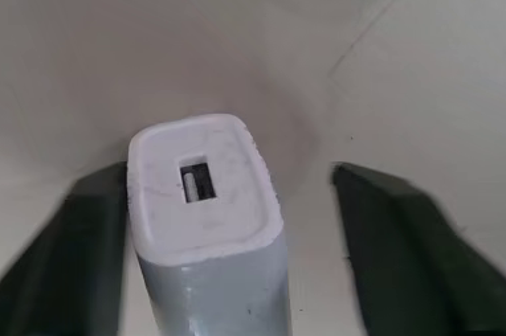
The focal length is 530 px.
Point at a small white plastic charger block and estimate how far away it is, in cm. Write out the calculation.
Pixel: (203, 203)
Edges: (148, 290), (287, 254)
Apparent size = √((287 − 148)² + (290 − 254)²) = 144 px
Physical size ≈ 2.3 cm
Depth = focal length × physical size ÷ apparent size = 530 × 2.3 ÷ 144 = 8.5 cm
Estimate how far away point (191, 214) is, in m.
0.083
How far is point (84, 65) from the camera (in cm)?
9.5
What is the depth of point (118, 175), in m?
0.094
